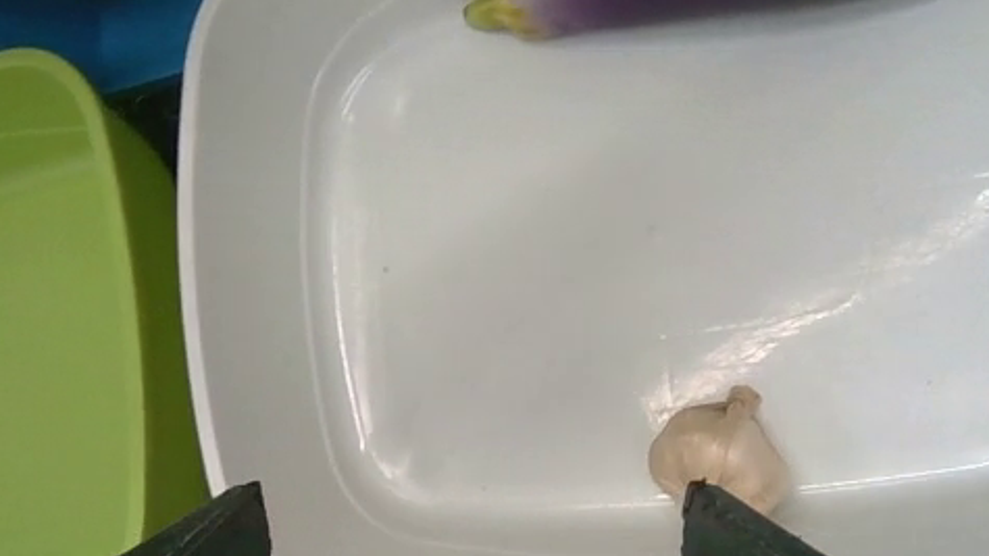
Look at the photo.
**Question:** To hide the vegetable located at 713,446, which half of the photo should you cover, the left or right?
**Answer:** Right.

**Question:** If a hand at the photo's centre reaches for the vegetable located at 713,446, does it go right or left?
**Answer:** Right.

